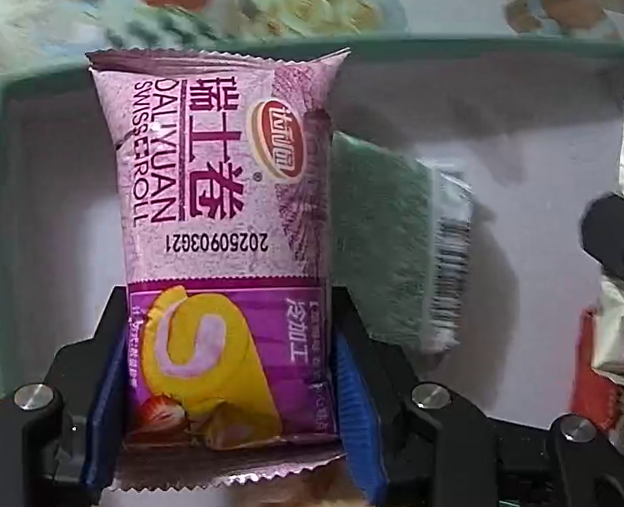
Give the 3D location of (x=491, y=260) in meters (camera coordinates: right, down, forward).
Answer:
(0.069, 0.004, 0.190)

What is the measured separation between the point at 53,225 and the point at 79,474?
0.096 metres

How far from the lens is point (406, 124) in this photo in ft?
0.617

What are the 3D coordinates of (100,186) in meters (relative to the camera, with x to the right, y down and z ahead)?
(-0.065, -0.020, 0.148)

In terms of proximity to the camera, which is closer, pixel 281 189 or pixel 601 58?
pixel 281 189

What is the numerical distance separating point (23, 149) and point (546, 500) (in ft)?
0.517

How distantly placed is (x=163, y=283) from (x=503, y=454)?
0.226ft

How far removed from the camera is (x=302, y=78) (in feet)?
0.356

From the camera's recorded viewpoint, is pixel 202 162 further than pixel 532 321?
No

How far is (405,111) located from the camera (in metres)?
0.188

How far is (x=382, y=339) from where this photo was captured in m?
0.142

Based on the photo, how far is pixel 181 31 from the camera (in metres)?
0.169

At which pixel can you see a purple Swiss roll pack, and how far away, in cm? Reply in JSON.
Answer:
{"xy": [218, 231], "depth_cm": 9.5}

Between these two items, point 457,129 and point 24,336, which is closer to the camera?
point 24,336

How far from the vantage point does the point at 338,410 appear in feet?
0.338

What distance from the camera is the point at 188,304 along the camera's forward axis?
0.304ft

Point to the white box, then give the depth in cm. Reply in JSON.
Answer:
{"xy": [519, 140], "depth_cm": 20.6}

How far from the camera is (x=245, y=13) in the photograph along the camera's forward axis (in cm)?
17.8

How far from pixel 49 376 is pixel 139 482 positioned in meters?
0.032
